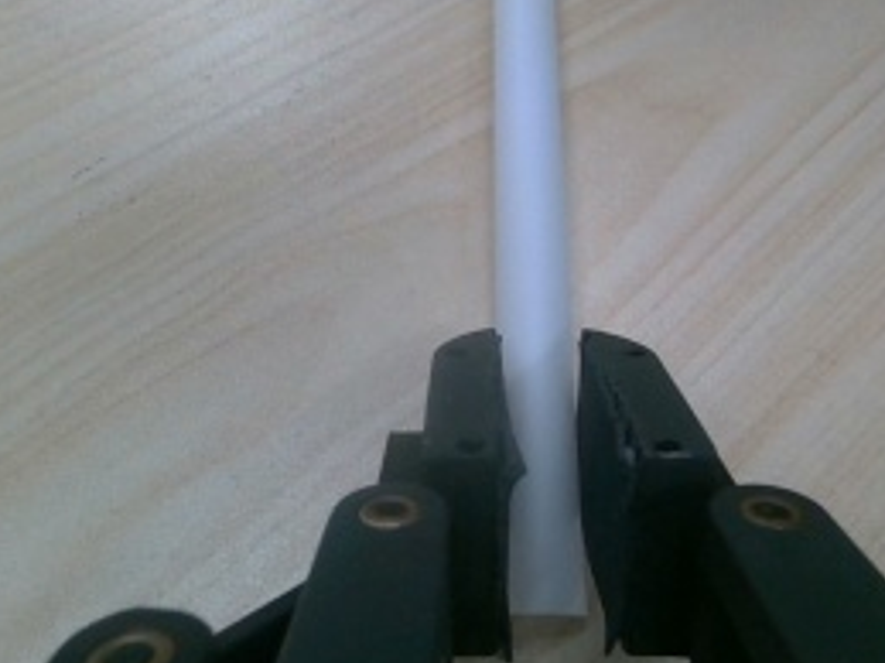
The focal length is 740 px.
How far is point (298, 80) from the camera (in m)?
0.14
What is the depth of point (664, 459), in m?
0.07
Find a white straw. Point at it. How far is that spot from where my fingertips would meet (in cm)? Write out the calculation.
Where the fingertips would meet: at (531, 398), depth: about 11.4 cm
White straw: at (534, 322), depth: about 10.2 cm
Ahead = object depth - fingertip depth = 10.2 - 11.4 = -1.2 cm
Right of the fingertips: about -0.1 cm
Down from the fingertips: about -1.1 cm
Distance = sqrt(ahead^2 + right^2 + down^2) = sqrt((-1.2)^2 + (-0.1)^2 + (-1.1)^2) = 1.6 cm
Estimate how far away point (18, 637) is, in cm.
10.1
